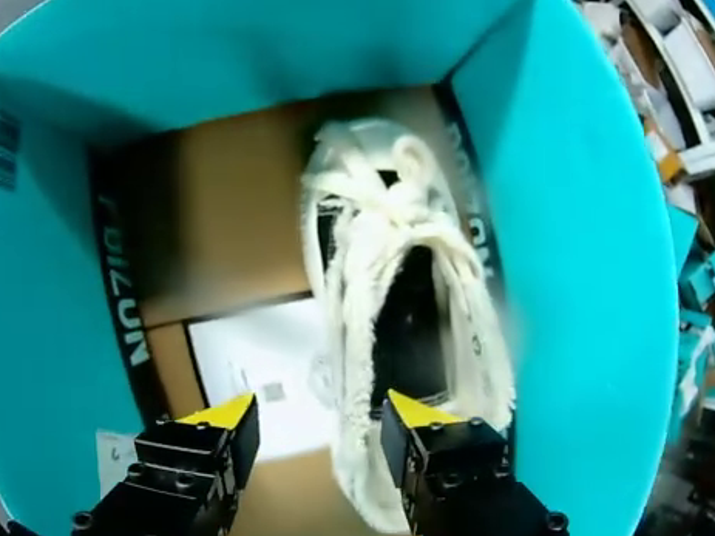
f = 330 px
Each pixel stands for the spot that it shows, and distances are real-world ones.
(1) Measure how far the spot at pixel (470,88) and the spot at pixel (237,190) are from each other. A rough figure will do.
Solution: around 176 mm
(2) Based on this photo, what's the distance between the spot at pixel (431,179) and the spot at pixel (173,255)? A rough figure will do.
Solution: around 170 mm
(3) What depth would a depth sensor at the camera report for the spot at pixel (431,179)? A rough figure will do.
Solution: around 156 mm
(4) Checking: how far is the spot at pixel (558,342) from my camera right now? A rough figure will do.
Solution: around 163 mm
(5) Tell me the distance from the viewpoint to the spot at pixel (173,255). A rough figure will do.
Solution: around 198 mm
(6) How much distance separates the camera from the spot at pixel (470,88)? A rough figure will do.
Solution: around 192 mm
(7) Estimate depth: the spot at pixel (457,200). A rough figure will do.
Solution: around 227 mm
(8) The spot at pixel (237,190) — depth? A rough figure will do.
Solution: around 208 mm
